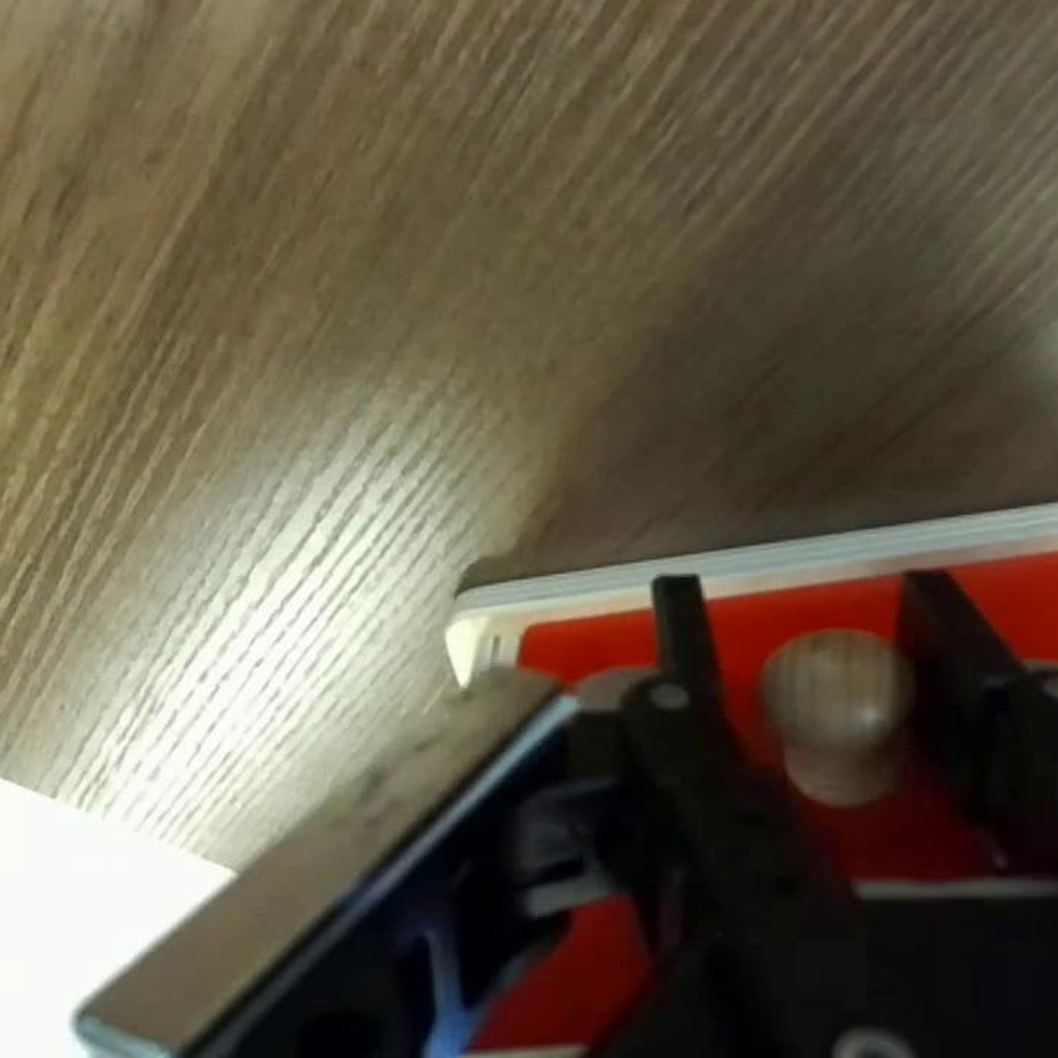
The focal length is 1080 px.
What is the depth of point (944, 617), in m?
0.153
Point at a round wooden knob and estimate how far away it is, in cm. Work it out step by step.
Pixel: (838, 673)
Endpoints: (826, 631), (858, 804)
Size in pixels = √((858 - 826)² + (804 - 631)²) = 176 px
Actual size ≈ 2.6 cm
Depth = focal length × actual size / size in pixels = 1080 × 2.6 / 176 = 16.0 cm
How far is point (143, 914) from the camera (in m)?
1.461
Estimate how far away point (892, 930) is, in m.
0.087
